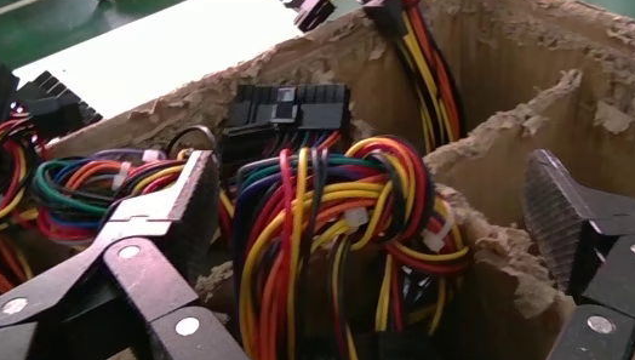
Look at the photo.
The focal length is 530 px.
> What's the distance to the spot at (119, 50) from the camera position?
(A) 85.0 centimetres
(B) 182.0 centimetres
(A) 85.0 centimetres
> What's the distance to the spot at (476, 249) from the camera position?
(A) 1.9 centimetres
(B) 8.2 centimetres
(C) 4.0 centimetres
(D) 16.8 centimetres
(D) 16.8 centimetres
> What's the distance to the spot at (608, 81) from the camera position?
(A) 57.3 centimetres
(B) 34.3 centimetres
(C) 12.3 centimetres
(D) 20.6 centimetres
(D) 20.6 centimetres
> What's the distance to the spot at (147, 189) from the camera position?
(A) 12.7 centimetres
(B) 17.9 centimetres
(B) 17.9 centimetres
